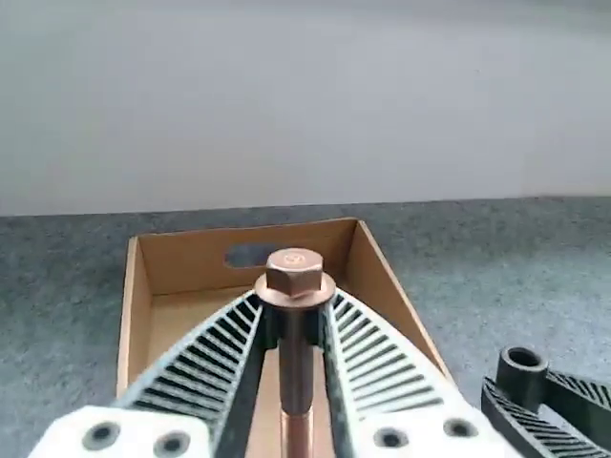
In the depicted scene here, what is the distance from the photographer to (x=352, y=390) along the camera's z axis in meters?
0.084

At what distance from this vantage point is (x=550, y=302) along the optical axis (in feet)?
1.376

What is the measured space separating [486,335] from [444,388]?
32.3 cm

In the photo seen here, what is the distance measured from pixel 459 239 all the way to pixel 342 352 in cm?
41.1

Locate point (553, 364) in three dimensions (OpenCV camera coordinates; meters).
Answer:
(0.212, 0.118, 0.361)

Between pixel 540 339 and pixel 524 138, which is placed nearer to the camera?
pixel 540 339

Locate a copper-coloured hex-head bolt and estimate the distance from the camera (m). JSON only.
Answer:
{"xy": [291, 270], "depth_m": 0.109}

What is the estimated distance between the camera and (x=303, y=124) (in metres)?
0.427

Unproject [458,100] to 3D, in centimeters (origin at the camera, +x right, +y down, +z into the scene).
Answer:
(16.8, -12.9, 45.6)

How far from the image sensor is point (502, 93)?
46.4 centimetres

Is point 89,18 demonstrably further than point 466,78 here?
No

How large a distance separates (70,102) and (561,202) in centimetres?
58.3

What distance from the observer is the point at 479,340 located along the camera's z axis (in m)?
0.366

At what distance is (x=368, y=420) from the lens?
0.075m

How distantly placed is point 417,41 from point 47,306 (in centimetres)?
37.9

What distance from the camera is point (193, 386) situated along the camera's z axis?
8.5cm

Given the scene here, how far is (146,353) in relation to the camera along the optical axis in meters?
0.292

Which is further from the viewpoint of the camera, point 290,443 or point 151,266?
point 151,266
